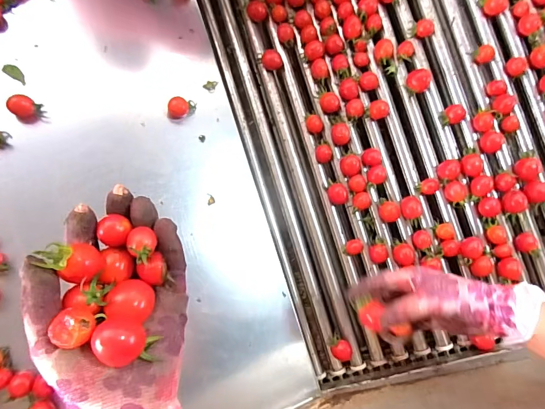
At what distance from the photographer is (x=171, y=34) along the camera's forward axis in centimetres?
55.9

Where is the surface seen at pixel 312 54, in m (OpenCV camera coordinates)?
(0.059, -0.223, 0.555)

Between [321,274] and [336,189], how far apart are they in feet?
0.435

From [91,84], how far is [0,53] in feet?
0.381

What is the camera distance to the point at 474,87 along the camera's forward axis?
53.1 centimetres

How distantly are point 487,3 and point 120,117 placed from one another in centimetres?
52.7

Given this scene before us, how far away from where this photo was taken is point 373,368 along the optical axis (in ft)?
1.822

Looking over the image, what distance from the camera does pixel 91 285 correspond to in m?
0.247

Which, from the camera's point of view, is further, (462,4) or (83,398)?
(462,4)

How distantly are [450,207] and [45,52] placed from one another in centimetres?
59.7

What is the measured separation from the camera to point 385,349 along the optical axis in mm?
555

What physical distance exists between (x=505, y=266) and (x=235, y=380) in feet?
1.310

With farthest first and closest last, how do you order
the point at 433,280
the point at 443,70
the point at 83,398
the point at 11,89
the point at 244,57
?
the point at 244,57 → the point at 443,70 → the point at 11,89 → the point at 433,280 → the point at 83,398

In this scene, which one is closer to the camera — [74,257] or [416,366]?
[74,257]

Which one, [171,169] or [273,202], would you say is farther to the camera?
[273,202]

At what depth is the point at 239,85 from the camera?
1.978 feet

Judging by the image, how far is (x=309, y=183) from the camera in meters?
0.574

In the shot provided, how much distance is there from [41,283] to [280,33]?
48.8 cm

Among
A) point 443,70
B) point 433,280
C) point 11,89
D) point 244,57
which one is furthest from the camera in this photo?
point 244,57

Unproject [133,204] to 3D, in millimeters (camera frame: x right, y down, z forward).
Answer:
(-98, 0, 261)

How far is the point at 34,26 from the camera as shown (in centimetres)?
50.3

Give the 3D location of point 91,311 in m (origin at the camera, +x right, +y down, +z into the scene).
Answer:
(-0.116, 0.069, 0.240)

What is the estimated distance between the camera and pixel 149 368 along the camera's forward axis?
24.4cm
